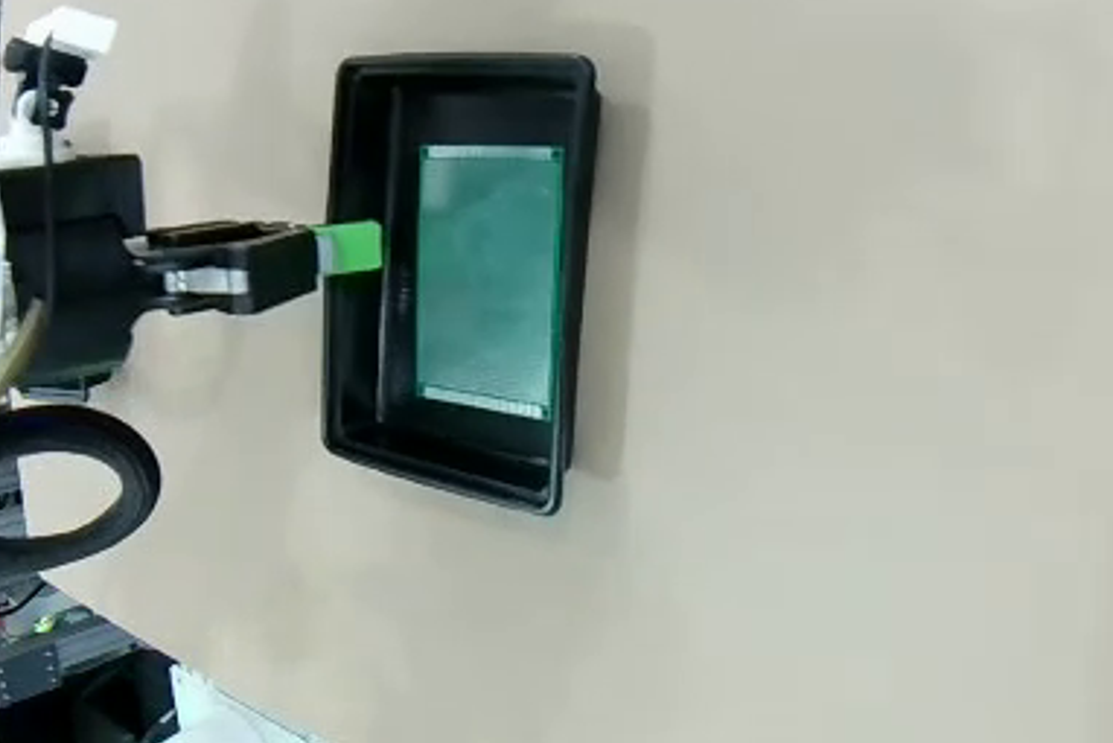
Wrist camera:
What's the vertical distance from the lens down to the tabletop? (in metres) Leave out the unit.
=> 0.346
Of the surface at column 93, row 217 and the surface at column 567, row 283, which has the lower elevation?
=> surface at column 567, row 283
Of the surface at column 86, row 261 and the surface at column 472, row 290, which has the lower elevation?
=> surface at column 472, row 290
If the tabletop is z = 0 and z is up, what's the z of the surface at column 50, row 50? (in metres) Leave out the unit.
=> 0.187
